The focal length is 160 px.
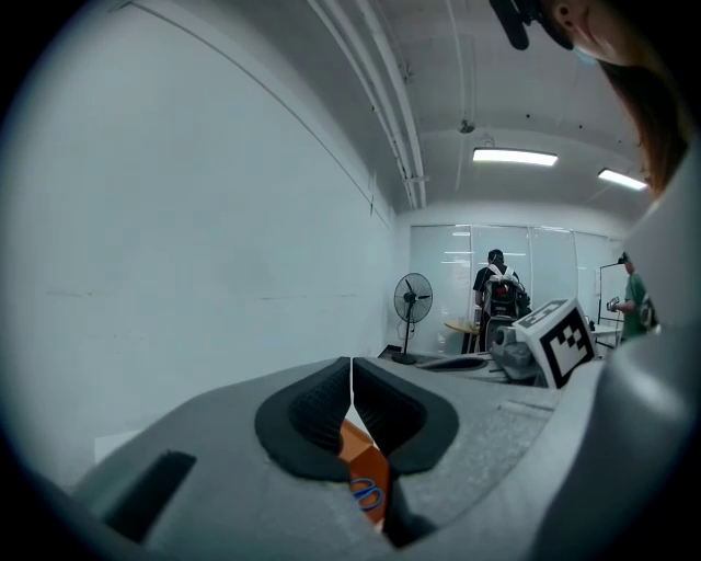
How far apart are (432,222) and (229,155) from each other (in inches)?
122.51

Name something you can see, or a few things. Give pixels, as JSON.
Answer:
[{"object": "scissors", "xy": [367, 496]}, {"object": "container", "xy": [360, 459]}]

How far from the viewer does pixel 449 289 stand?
2655 mm

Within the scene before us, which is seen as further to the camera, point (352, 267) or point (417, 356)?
point (417, 356)

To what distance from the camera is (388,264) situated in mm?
2642

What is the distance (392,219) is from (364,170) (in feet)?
4.361

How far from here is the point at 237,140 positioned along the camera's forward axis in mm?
494

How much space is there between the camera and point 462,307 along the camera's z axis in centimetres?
253.7

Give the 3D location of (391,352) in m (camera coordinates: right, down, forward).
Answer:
(0.736, 1.350, 2.829)

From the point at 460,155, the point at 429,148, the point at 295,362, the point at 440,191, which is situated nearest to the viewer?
the point at 295,362

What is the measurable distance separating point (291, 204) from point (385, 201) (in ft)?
6.532

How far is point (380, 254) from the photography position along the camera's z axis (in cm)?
226.0

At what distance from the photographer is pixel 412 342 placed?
9.243ft

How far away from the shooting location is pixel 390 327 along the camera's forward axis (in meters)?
2.923

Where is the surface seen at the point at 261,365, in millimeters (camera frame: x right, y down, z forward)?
(-433, 419, 685)

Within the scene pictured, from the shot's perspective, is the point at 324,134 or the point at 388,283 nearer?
the point at 324,134

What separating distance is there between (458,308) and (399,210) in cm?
213.4

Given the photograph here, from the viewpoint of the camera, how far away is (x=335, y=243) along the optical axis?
1.245 metres
